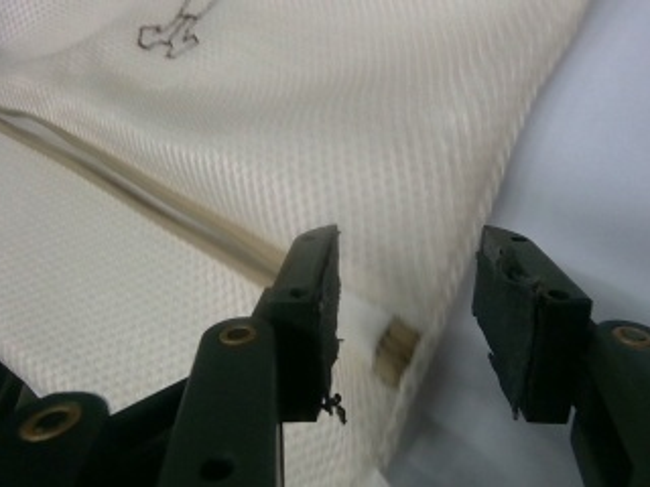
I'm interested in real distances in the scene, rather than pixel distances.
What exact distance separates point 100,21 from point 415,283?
10.37 inches

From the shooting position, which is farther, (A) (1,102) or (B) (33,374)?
(A) (1,102)

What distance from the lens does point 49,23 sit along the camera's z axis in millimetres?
292

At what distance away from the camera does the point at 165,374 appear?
0.502ft

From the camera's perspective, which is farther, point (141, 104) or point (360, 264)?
point (141, 104)

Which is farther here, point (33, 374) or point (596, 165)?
point (33, 374)

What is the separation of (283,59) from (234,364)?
0.177 m

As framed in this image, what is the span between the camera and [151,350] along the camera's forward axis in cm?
16.3

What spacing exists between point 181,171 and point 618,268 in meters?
0.163

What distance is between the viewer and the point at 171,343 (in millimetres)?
161

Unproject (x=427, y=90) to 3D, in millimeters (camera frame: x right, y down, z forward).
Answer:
(39, -58, 163)

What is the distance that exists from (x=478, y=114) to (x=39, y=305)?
7.46 inches

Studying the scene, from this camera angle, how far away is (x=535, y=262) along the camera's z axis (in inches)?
3.23

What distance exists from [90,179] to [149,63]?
7.3 cm

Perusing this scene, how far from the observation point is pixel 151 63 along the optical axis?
0.243 meters

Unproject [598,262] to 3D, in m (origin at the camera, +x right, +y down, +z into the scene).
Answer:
(0.086, 0.006, 0.131)

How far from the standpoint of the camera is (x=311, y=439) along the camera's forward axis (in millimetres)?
128

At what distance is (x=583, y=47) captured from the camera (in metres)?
0.160

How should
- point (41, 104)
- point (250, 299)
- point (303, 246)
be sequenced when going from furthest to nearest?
point (41, 104) → point (250, 299) → point (303, 246)

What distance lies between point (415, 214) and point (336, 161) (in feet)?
0.107

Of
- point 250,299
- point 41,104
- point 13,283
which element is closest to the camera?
point 250,299

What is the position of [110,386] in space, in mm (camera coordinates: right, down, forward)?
(-74, 50, 159)

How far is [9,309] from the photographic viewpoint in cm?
19.5
